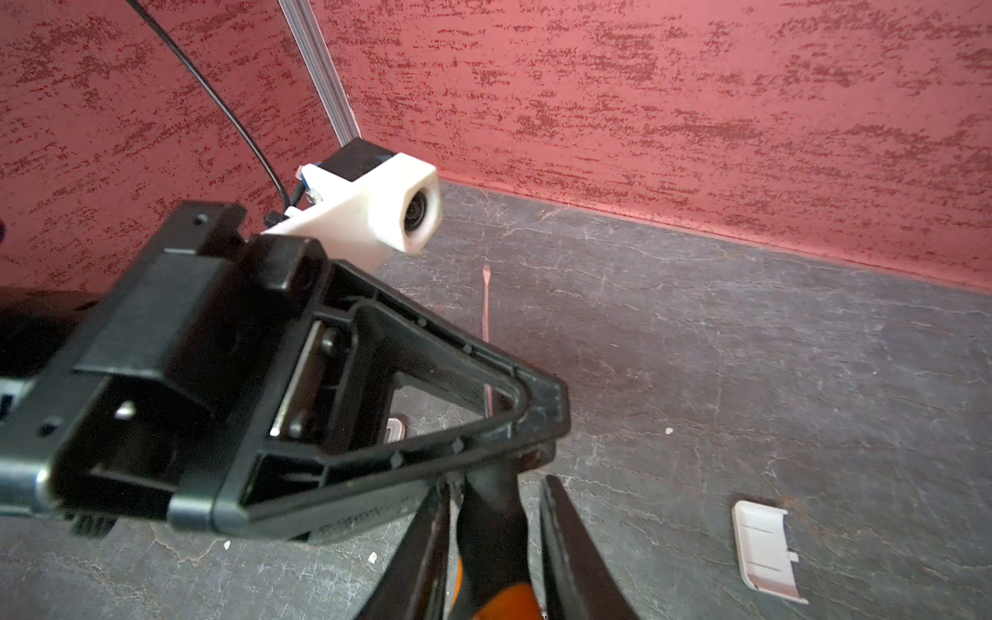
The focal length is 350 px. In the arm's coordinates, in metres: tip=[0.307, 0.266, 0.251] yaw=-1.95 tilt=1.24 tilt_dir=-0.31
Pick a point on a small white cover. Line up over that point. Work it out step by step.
Small white cover: at (766, 558)
Where the gripper would land: (486, 500)
Offset right in the picture ≈ 0.171 m
Offset up in the picture ≈ 0.020 m (measured parallel to the ground, though from here the point appears below the landing spot)
Picture right, in the arm's axes = (cos(yaw), sin(yaw)) = (cos(-1.95), sin(-1.95)) = (-0.370, -0.929)
Picture up, in the arm's axes = (-sin(yaw), cos(yaw)) = (0.929, -0.370)
Move = offset right × picture right + offset up × picture up = 0.171 × (-0.370, -0.929) + 0.020 × (0.929, -0.370) = (-0.045, -0.166) m
Goal = tip + move = (0.307, 0.266) + (-0.045, -0.166) = (0.262, 0.100) m
Distance to move = √((-0.045)² + (-0.166)²) = 0.172 m
Lined up before the move (within 0.02 m)? 0.172 ≥ 0.02, so no
